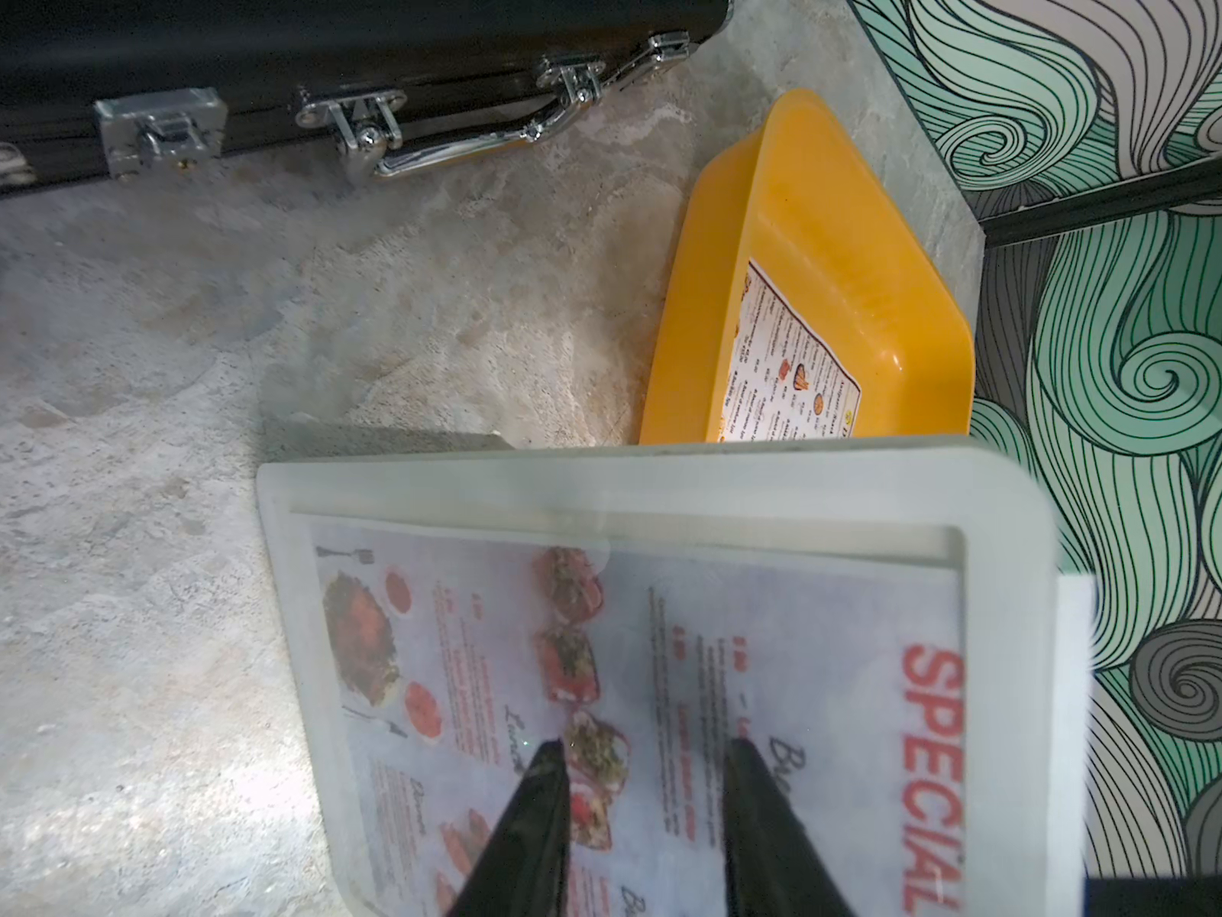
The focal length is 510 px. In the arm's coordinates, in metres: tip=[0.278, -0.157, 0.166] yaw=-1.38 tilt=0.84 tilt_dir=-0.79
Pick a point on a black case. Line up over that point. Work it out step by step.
Black case: pixel (56, 84)
Going straight down, the gripper lands at: (507, 669)
Error right in the picture ≈ -0.079 m
Error up in the picture ≈ 0.127 m
Picture right, in the arm's axes = (cos(yaw), sin(yaw)) = (cos(-1.38), sin(-1.38)) = (0.190, -0.982)
Picture up, in the arm's axes = (-sin(yaw), cos(yaw)) = (0.982, 0.190)
Move = error right × picture right + error up × picture up = -0.079 × (0.190, -0.982) + 0.127 × (0.982, 0.190) = (0.110, 0.102) m
Goal = tip + move = (0.278, -0.157) + (0.110, 0.102) = (0.388, -0.055) m
Distance to move = √(0.110² + 0.102²) = 0.150 m
Lined up to begin with (within 0.02 m)? 0.150 ≥ 0.02, so no
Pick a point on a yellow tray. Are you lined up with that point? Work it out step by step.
Yellow tray: pixel (794, 212)
Going straight down, the gripper lands at: (507, 669)
Error right in the picture ≈ 0.263 m
Error up in the picture ≈ 0.207 m
Picture right, in the arm's axes = (cos(yaw), sin(yaw)) = (cos(-1.38), sin(-1.38)) = (0.190, -0.982)
Picture up, in the arm's axes = (-sin(yaw), cos(yaw)) = (0.982, 0.190)
Move = error right × picture right + error up × picture up = 0.263 × (0.190, -0.982) + 0.207 × (0.982, 0.190) = (0.253, -0.219) m
Goal = tip + move = (0.278, -0.157) + (0.253, -0.219) = (0.531, -0.376) m
Distance to move = √(0.253² + (-0.219)²) = 0.335 m
Lined up (within 0.02 m)? 0.335 ≥ 0.02, so no
